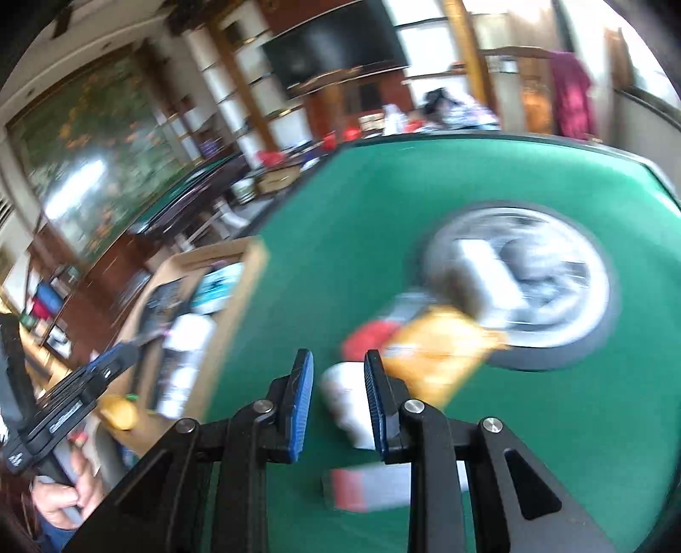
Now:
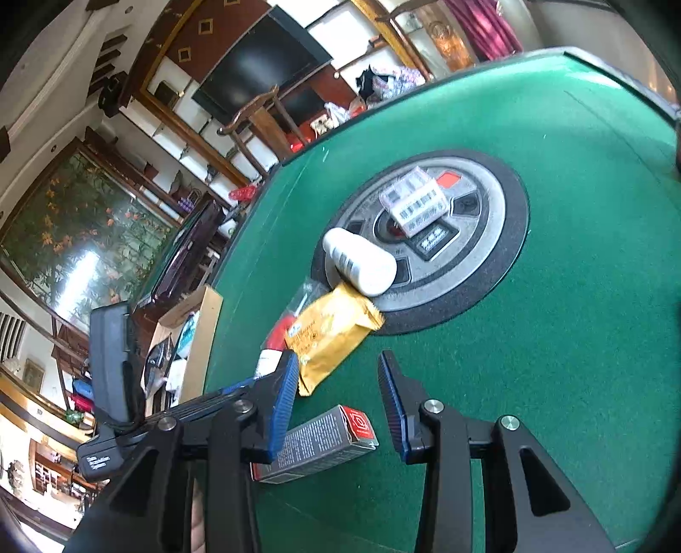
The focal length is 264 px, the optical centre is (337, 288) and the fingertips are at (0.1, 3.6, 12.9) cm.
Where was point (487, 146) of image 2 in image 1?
[588, 225]
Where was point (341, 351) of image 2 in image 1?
[466, 374]
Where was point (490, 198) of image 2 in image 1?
[596, 274]
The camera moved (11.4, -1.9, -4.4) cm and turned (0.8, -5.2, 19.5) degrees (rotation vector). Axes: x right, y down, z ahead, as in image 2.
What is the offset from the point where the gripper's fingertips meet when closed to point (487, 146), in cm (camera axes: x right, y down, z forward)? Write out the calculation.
In image 1: (588, 225)
Lens distortion: too large to triangulate
Estimated depth ≈ 22.0 cm
Right of the camera ≈ 16.1 cm
Down from the camera ≈ -15.4 cm
From the fingertips = (right, down, depth) - fingertips = (16.1, -15.4, 22.0) - (0.1, 3.6, 12.9) = (16.0, -19.0, 9.1) cm
Between the fingers? no
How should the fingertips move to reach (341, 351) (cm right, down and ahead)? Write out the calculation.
In image 1: (466, 374)
Lens distortion: too large to triangulate
Estimated depth ≈ 19.2 cm
Right of the camera = (x - centre x) × depth / focal length = (341 - 337) × 19.2 / 264 = 0.3 cm
Down from the camera = (y - centre y) × depth / focal length = (351 - 288) × 19.2 / 264 = 4.6 cm
From the fingertips = (right, down, depth) - fingertips = (0.3, 4.6, 19.2) - (0.1, 3.6, 12.9) = (0.2, 1.0, 6.3) cm
Between the fingers? no
